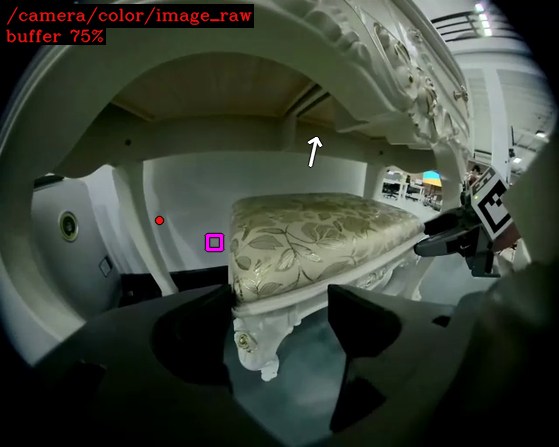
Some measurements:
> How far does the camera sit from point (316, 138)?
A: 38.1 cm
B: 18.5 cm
A
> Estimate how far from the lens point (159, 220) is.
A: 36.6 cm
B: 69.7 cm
A
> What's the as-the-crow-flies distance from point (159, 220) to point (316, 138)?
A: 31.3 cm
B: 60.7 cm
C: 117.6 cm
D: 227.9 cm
B
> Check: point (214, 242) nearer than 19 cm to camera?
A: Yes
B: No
B
